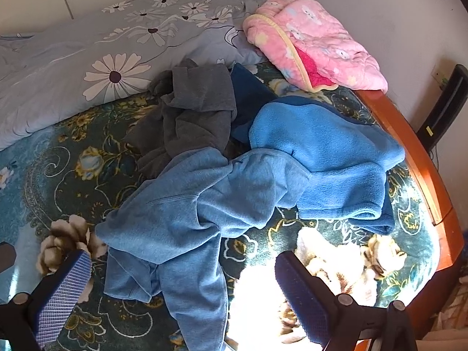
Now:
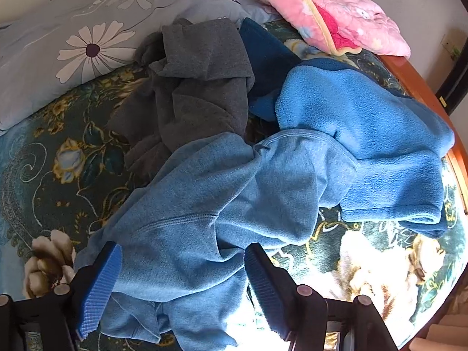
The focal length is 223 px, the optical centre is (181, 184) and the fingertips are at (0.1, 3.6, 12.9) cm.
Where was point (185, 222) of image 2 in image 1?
[177, 199]
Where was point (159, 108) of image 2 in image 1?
[165, 129]
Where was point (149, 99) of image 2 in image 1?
[158, 122]
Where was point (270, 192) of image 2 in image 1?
[240, 192]
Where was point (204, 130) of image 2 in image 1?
[195, 145]
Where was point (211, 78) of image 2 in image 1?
[204, 110]
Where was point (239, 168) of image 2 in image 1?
[214, 169]
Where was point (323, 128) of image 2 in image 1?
[282, 147]
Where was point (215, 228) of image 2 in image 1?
[197, 205]
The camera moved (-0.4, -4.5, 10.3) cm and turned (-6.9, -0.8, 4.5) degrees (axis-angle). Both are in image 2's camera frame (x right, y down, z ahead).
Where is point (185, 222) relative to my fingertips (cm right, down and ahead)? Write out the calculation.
In image 1: (177, 199)
Lens distortion: small
With the camera's turn undone = (177, 199) rotated by (6.9, 0.8, -4.5) degrees = (180, 172)
Disparity in y = 172 − 222 = -50 px
Pixels from centre = 172 − 184 = -12 px
Depth = (focal length × move down − pixels from centre × move ahead) / disparity = (223 × (-4.5) − (-12) × 10.3) / (-50) = (-1003.5 − (-123.6)) / (-50) = -879.9 / (-50) = 17.6 cm
Right of the camera = (x − centre x) × depth / focal length = (185 − 181) × 17.6 / 223 = 0.3 cm
Down from the camera = (y − centre y) × depth / focal length = (222 − 184) × 17.6 / 223 = 3.0 cm
Offset = (right, down, depth) − fingertips = (0.3, 3.0, 17.6) − (0.1, 3.6, 12.9) = (0.2, -0.6, 4.7) cm
Between the fingers? no
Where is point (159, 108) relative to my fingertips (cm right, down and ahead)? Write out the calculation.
In image 1: (165, 129)
Lens distortion: small
With the camera's turn undone = (165, 129) rotated by (6.9, 0.8, -4.5) degrees = (162, 101)
Disparity in y = 101 − 108 = -7 px, too small to triangulate
Estimated depth ≈ 27.4 cm
Right of the camera ≈ -2.8 cm
Down from the camera ≈ -9.8 cm
Offset = (right, down, depth) − fingertips = (-2.8, -9.8, 27.4) − (0.1, 3.6, 12.9) = (-2.9, -13.4, 14.5) cm
Between the fingers? no
